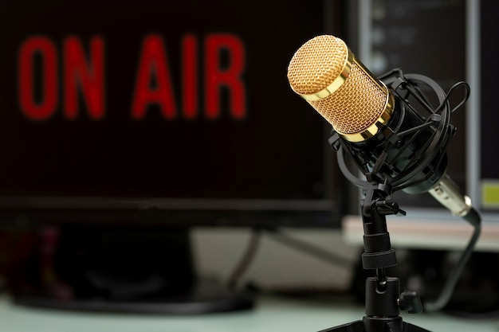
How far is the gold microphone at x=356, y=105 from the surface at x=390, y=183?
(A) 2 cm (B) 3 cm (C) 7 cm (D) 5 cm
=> C
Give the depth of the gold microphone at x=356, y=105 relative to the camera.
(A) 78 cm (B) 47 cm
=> A
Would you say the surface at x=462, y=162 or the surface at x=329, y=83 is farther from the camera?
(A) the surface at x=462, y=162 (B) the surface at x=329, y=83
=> A
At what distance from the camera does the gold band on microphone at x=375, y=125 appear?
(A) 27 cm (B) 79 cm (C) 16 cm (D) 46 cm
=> B
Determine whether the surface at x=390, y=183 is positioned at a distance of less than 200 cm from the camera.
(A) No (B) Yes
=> B
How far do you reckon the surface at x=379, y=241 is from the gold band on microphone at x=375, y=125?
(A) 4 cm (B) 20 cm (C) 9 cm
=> C
